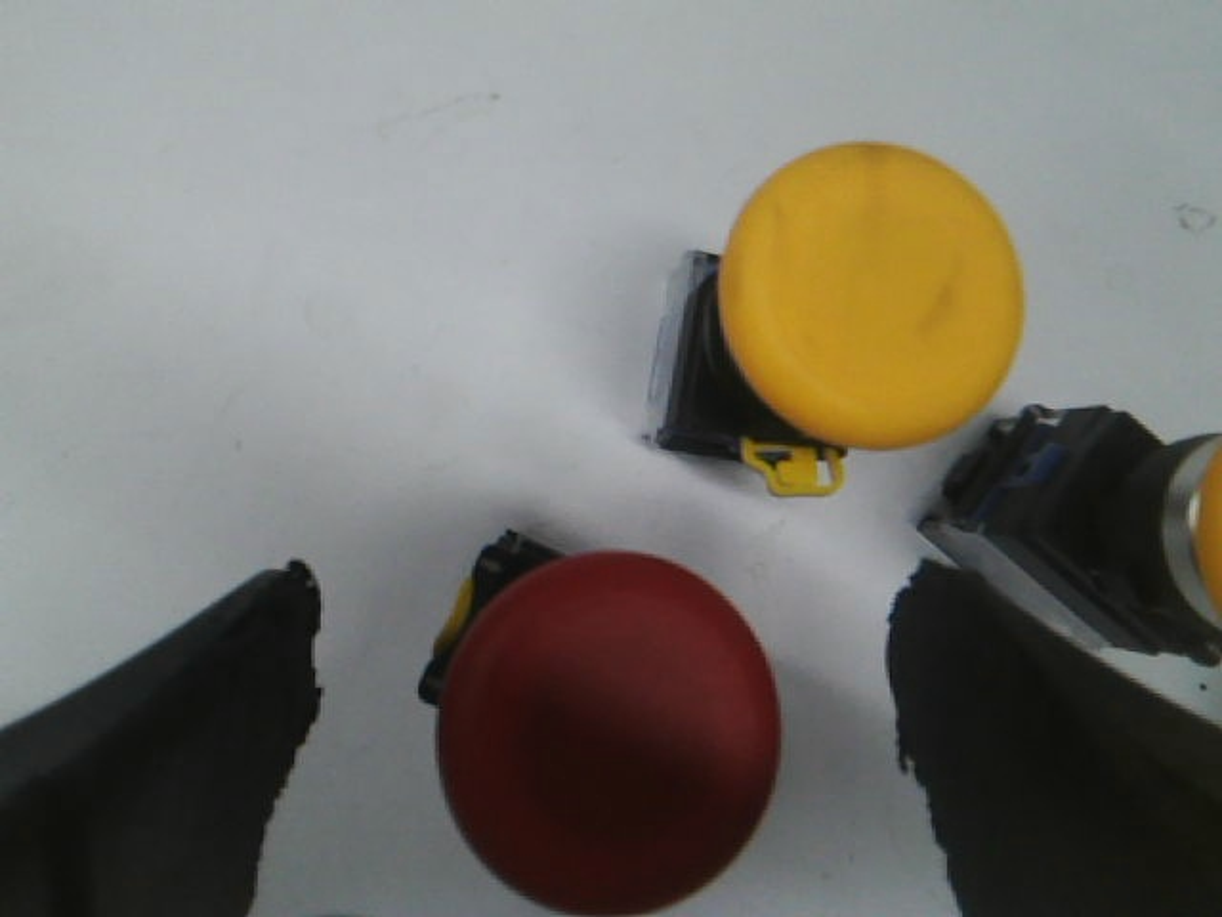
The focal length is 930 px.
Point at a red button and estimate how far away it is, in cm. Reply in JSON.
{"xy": [608, 730], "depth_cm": 10.2}
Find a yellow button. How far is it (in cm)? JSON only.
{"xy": [871, 281], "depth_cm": 11.3}
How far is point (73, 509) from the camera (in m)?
0.166
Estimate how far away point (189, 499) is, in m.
0.169
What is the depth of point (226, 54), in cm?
17.9
